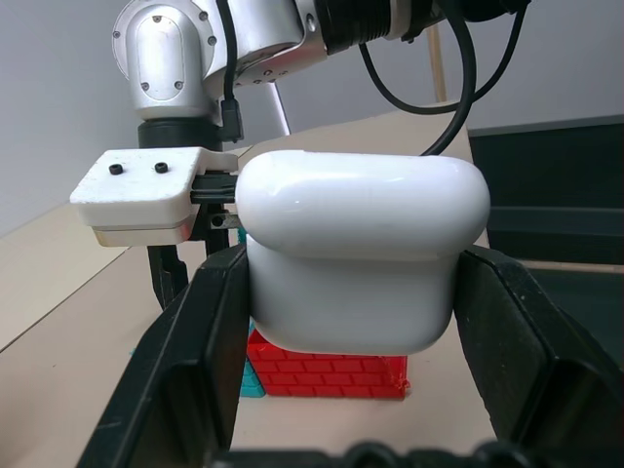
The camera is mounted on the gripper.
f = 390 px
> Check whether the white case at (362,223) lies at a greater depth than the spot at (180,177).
No
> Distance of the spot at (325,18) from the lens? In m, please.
~0.224m
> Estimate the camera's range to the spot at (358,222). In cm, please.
~7.2cm
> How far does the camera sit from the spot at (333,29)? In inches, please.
~9.0in
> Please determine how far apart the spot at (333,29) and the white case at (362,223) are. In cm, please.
~19.8cm
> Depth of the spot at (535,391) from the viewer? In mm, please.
~61mm
